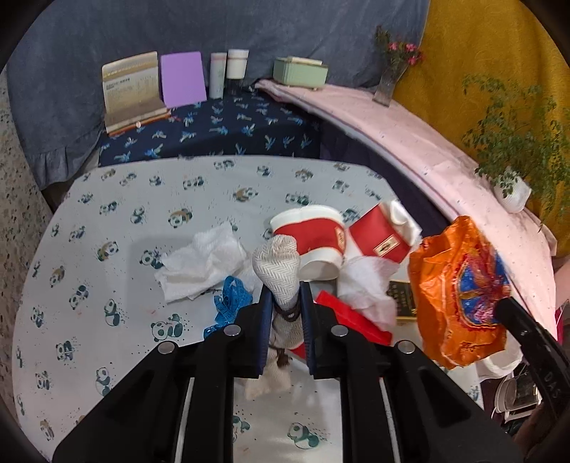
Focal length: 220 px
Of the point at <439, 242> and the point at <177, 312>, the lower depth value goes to the point at <439, 242>.
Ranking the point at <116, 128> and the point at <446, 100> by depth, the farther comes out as the point at <446, 100>.
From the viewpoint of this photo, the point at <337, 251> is 22 centimeters away.
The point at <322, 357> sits 7 centimeters from the camera.
